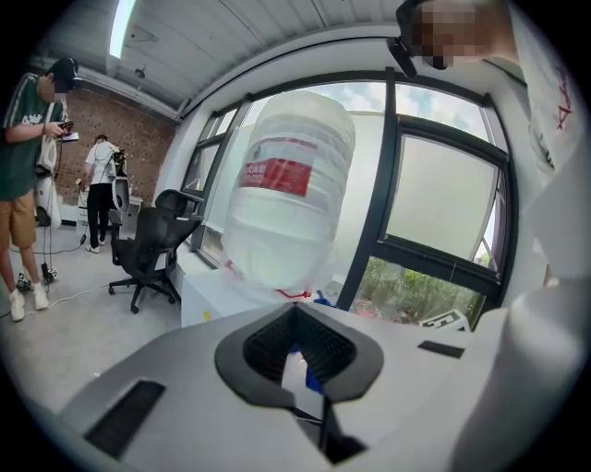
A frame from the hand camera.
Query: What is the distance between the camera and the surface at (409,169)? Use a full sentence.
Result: The surface at (409,169) appears at a camera distance of 66.0 cm.
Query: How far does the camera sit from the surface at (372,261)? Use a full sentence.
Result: The camera sees the surface at (372,261) at a depth of 75.6 cm.
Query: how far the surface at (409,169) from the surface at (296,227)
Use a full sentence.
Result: As the crow flies, the surface at (409,169) to the surface at (296,227) is 89.8 cm.
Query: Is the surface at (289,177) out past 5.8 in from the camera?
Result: Yes
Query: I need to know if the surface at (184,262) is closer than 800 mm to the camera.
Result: No
